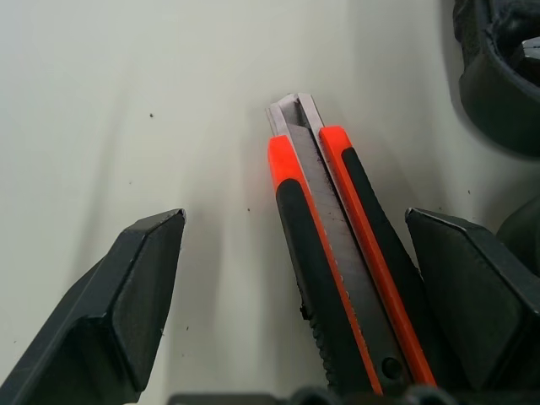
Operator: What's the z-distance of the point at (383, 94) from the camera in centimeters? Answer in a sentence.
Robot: The depth is 12.6 cm.
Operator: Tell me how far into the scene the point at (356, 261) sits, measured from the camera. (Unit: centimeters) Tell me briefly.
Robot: 9.3 cm, roughly.
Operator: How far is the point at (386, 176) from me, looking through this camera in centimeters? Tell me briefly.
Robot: Around 11.5 cm.
